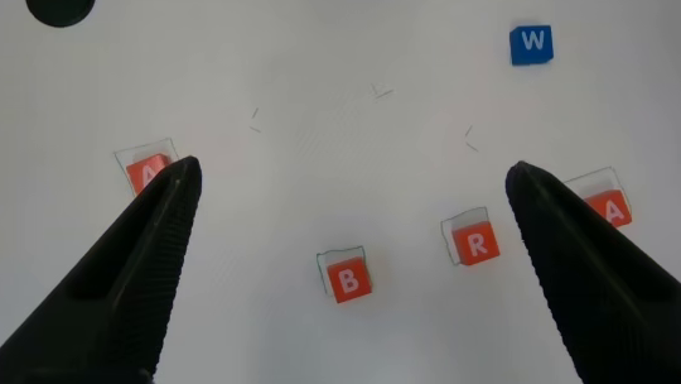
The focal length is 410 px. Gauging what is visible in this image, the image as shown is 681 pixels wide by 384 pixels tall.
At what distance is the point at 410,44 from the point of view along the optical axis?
0.35 metres

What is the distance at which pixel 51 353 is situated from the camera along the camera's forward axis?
0.06 m

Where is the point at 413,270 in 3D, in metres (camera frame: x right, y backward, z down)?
(0.061, -0.348, 0.066)

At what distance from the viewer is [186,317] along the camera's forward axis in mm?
328

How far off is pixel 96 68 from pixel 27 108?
66mm

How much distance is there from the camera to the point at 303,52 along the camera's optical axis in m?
0.35

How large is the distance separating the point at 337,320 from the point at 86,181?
0.24m

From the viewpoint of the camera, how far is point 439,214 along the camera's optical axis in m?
0.35

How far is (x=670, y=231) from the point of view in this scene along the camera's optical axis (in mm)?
371

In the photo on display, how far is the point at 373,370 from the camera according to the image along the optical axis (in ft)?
1.12

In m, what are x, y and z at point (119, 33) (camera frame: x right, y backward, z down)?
(-0.188, -0.332, -0.134)

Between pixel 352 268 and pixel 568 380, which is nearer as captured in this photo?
pixel 352 268

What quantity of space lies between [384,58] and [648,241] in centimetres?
28.2

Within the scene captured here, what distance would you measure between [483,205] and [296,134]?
0.17 meters

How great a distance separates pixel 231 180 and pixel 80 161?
0.13 meters

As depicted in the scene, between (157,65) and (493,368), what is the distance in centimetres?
38.2

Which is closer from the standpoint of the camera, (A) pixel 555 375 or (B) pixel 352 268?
(B) pixel 352 268

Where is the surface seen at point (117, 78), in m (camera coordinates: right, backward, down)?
(-0.188, -0.331, -0.095)

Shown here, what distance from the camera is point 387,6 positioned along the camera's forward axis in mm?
354

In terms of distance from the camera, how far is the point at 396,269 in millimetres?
346
